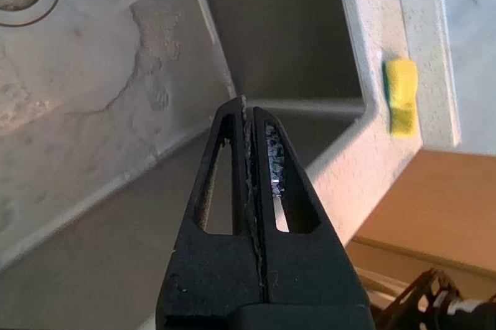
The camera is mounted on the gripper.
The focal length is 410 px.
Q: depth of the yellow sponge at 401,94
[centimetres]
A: about 49.8 cm
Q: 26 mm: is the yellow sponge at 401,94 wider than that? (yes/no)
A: yes
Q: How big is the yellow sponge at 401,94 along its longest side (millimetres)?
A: about 100 mm
